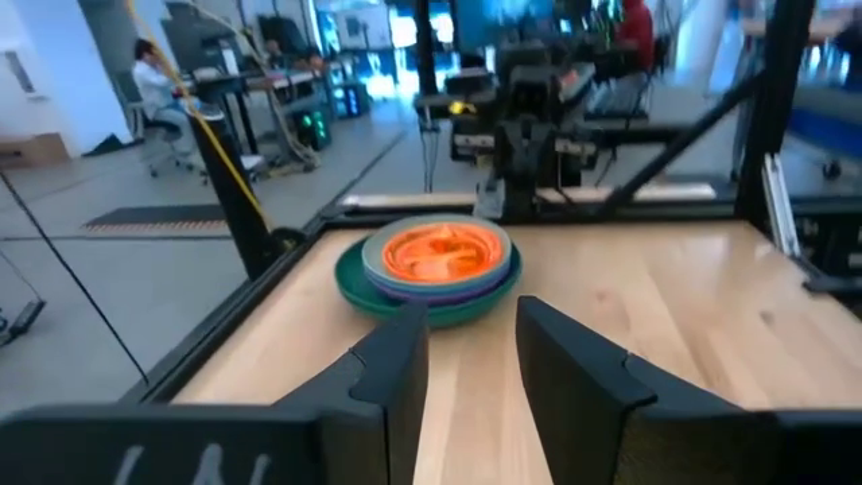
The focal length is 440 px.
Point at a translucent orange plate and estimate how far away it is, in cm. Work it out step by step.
Location: (445, 253)
Edges: (383, 253), (503, 253)
Span in the image = 503 - 383 = 120 px
Actual span: about 16.1 cm
Distance from the camera = focal length * actual span / span in the image = 440 * 16.1 / 120 = 59.0 cm
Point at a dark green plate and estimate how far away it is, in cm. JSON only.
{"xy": [367, 298], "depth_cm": 56.2}
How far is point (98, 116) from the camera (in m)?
5.927
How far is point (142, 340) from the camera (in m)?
2.120
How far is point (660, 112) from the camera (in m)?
1.113
